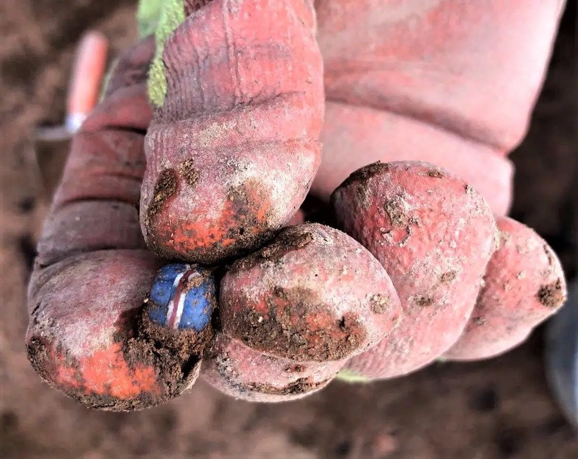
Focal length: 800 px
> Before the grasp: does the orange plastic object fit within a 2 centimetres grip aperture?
no
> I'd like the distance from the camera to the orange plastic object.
81.8 centimetres
